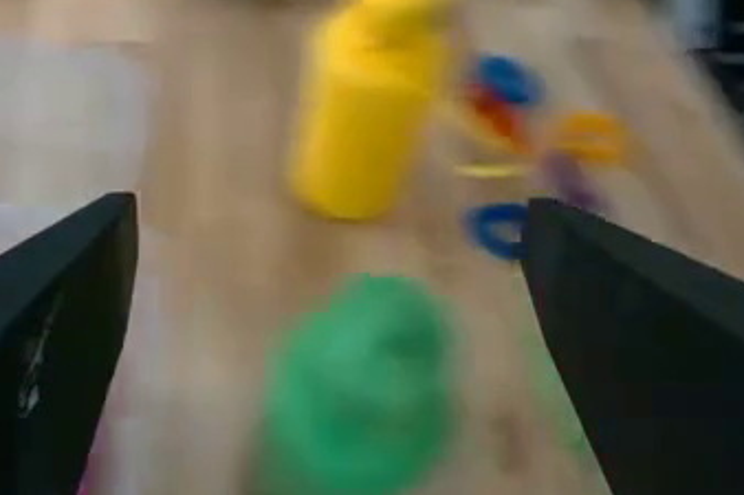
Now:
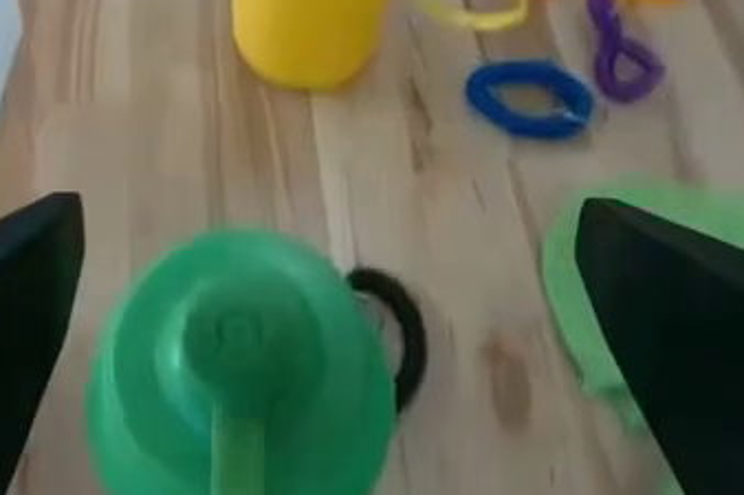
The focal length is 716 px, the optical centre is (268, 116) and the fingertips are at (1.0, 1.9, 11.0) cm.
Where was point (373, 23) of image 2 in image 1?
[400, 175]
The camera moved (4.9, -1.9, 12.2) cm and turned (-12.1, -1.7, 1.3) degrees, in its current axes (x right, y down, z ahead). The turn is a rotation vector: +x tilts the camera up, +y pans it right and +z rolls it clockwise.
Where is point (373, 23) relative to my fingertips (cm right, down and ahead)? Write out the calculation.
In image 1: (400, 175)
Lens distortion: small
Without the rotation = (400, 175) rotated by (12.1, 1.7, -1.3) degrees = (423, 20)
Disparity in x = 423 - 373 = 50 px
Pixels from centre = 423 - 268 = 155 px
Depth = (focal length * move right - pixels from centre * move ahead) / disparity = (716 * 4.9 - 155 * 12.2) / 50 = (3508.4 - 1891) / 50 = 1617.4 / 50 = 32.3 cm
Right of the camera = (x - centre x) * depth / focal length = (373 - 268) * 32.3 / 716 = 4.7 cm
Down from the camera = (y - centre y) * depth / focal length = (23 - 116) * 32.3 / 716 = -4.2 cm
Offset = (right, down, depth) - fingertips = (4.7, -4.2, 32.3) - (1.0, 1.9, 11.0) = (3.7, -6.1, 21.3) cm
If I closed now, would that point be between the fingertips? no
